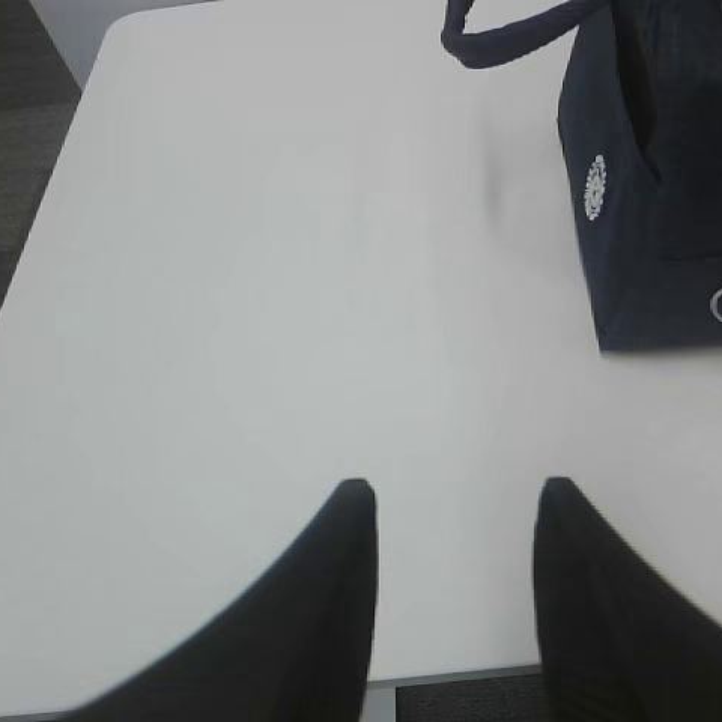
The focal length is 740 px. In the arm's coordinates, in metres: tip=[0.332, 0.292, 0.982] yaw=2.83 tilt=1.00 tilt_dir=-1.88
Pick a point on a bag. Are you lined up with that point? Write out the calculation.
Bag: pixel (710, 166)
Spot straight below the gripper: below the image
Offset right in the image ≈ 0.093 m
Offset up in the image ≈ 0.169 m
Image right, in the arm's axes = (cos(yaw), sin(yaw)) = (cos(2.83), sin(2.83)) = (-0.952, 0.307)
Image up, in the arm's axes = (-sin(yaw), cos(yaw)) = (-0.307, -0.952)
Move = offset right × image right + offset up × image up = 0.093 × (-0.952, 0.307) + 0.169 × (-0.307, -0.952) = (-0.140, -0.132) m
New position = tip + move = (0.332, 0.292) + (-0.140, -0.132) = (0.192, 0.160) m
Length of the move = √((-0.140)² + (-0.132)²) = 0.192 m
Lined up (within 0.02 m)? 0.192 ≥ 0.02, so no
